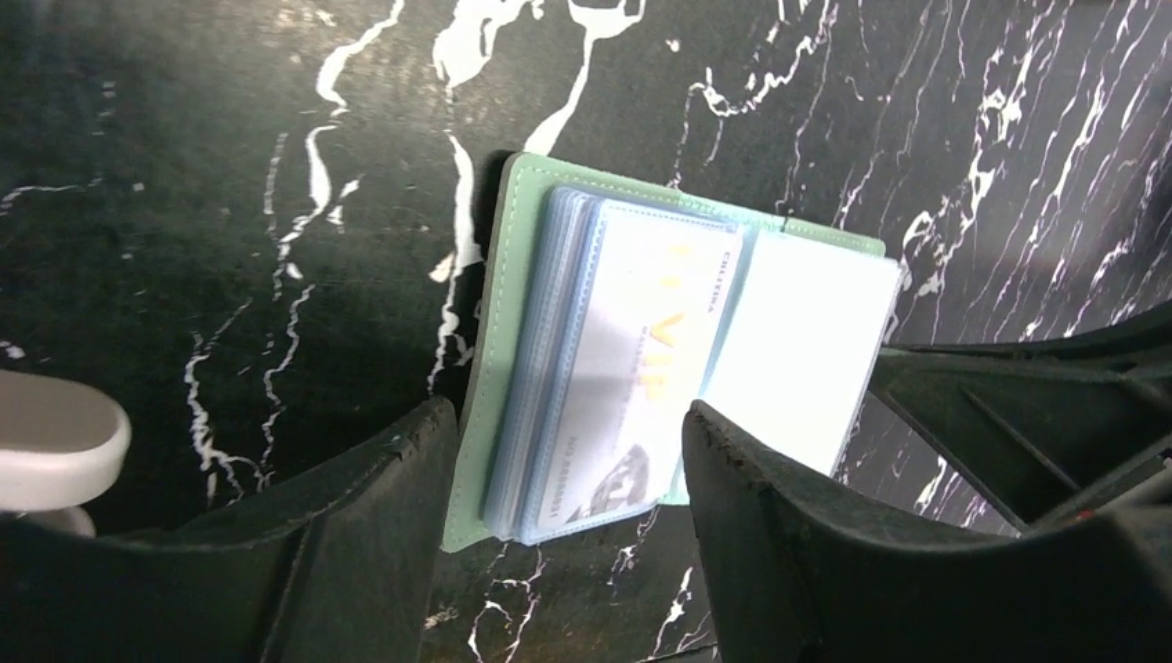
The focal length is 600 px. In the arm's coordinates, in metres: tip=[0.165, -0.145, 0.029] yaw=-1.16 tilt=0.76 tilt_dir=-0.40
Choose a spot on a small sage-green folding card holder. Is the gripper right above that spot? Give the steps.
Small sage-green folding card holder: pixel (484, 359)
Spot straight below the gripper: (563, 406)
Error right in the image ≈ -0.015 m
Error up in the image ≈ 0.012 m
Image right, in the arm's axes = (cos(yaw), sin(yaw)) = (cos(-1.16), sin(-1.16)) = (0.399, -0.917)
Image up, in the arm's axes = (-sin(yaw), cos(yaw)) = (0.917, 0.399)
Move = error right × image right + error up × image up = -0.015 × (0.399, -0.917) + 0.012 × (0.917, 0.399) = (0.005, 0.019) m
Target = tip + move = (0.165, -0.145) + (0.005, 0.019) = (0.170, -0.126) m
Distance to move = √(0.005² + 0.019²) = 0.01965 m
Lined up (within 0.02 m)? 0.01965 < 0.02, so yes
